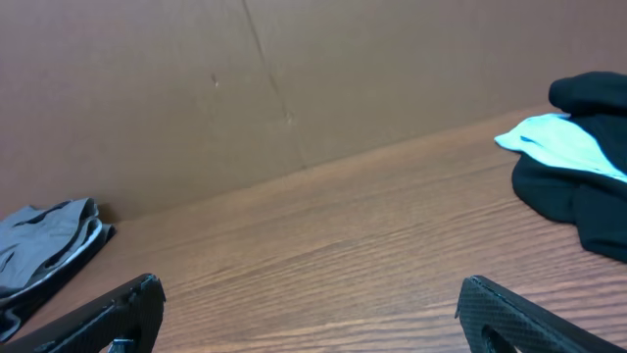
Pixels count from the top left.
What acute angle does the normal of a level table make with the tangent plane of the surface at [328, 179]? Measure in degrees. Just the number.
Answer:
90
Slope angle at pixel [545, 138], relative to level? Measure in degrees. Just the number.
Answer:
15
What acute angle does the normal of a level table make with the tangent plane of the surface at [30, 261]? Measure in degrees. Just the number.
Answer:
81
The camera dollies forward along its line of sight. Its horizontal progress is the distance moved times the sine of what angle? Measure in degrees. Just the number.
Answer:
66
